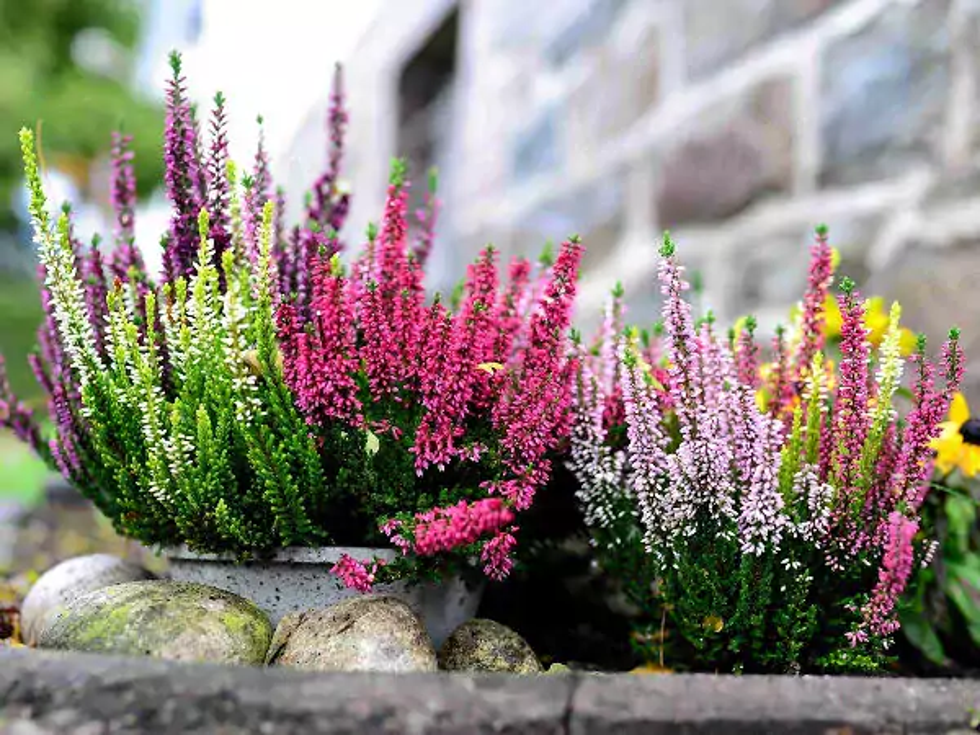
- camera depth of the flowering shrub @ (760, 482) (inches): 37.9
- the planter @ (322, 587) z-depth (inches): 39.5
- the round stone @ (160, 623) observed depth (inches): 35.8
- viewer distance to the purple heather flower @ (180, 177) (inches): 40.8
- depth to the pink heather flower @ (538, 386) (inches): 38.3
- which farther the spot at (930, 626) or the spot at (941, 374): spot at (930, 626)
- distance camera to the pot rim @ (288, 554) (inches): 39.2
